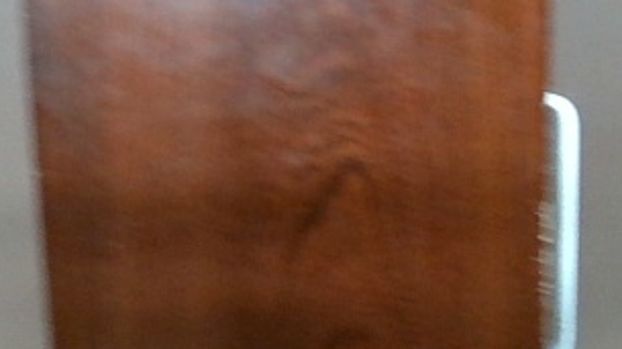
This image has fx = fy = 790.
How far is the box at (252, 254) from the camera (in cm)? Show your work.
True size ≈ 25.1 cm
Endpoints: (45, 266), (542, 238)
Apparent size = √((542 - 45)² + (266 - 238)²) = 498 px
Distance = focal length · true size / apparent size = 790 · 25.1 / 498 = 39.8 cm
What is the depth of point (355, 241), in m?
0.398
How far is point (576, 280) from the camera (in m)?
0.624
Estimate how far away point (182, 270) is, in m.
0.397
